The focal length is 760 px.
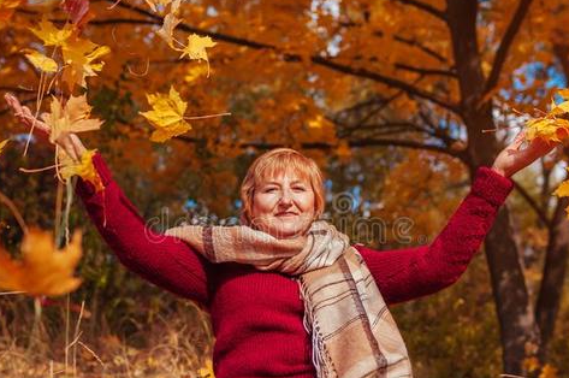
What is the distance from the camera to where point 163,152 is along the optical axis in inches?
294

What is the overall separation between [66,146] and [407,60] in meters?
4.55

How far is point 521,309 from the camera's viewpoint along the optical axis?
4864mm

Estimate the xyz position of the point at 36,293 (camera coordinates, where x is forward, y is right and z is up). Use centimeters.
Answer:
(107, -35, -15)

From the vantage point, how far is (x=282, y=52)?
466 cm

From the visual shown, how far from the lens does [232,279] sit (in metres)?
2.30

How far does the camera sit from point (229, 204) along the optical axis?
22.9ft

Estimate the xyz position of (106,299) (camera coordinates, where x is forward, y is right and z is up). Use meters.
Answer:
(6.36, -1.49, -0.92)

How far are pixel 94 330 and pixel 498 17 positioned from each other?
3.93m

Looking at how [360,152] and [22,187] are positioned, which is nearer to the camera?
[22,187]

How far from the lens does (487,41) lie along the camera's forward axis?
24.9 feet

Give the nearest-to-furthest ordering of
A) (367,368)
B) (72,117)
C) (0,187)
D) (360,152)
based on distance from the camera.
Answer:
(72,117), (367,368), (0,187), (360,152)

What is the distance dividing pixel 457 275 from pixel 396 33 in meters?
3.72

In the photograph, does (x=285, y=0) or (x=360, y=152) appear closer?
(x=285, y=0)

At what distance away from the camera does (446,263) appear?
2262 millimetres

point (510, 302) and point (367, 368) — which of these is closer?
point (367, 368)

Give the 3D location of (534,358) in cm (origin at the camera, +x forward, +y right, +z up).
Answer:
(475, 157, -106)

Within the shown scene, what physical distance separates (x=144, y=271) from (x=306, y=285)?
48cm

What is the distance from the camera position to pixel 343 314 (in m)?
2.20

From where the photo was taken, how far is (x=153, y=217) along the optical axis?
7756 millimetres

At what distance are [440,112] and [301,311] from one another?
565 cm

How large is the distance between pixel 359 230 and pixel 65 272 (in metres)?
4.62

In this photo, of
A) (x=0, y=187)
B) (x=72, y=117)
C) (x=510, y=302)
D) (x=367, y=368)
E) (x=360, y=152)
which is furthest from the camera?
(x=360, y=152)
